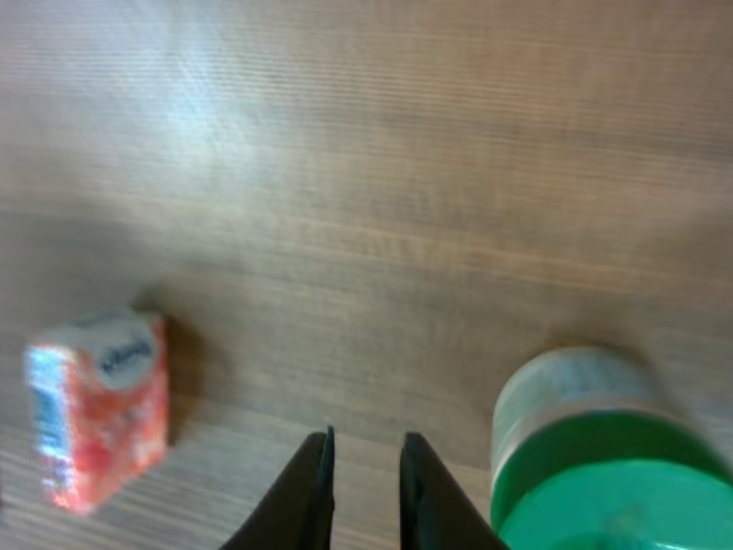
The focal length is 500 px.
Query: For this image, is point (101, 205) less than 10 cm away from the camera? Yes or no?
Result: No.
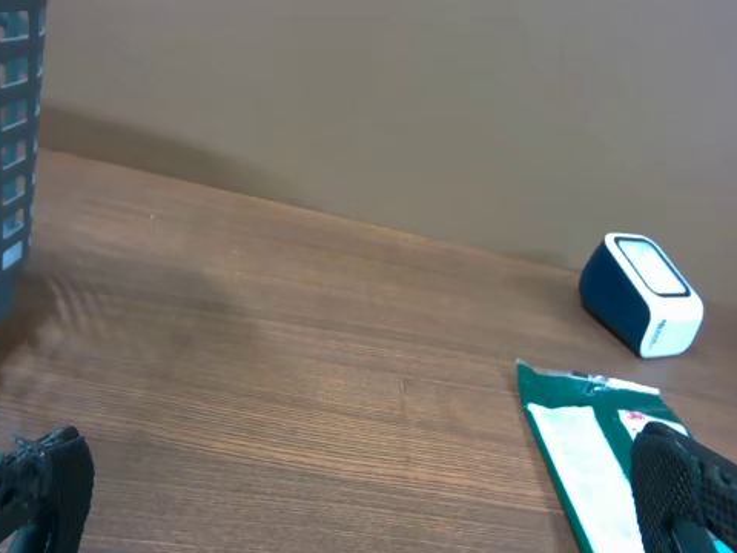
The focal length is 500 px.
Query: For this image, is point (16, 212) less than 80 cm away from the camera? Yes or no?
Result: Yes.
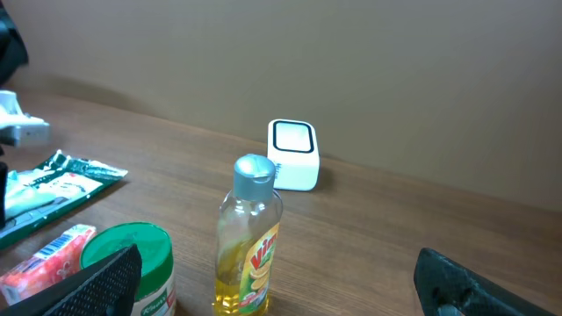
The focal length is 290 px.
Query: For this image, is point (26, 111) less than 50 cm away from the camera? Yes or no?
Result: No.
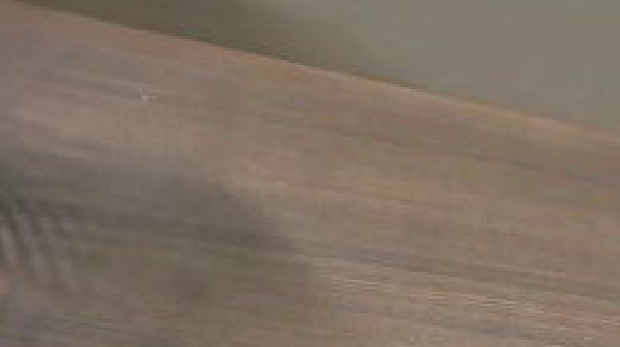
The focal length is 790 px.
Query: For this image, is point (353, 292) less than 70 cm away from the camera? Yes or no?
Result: Yes.
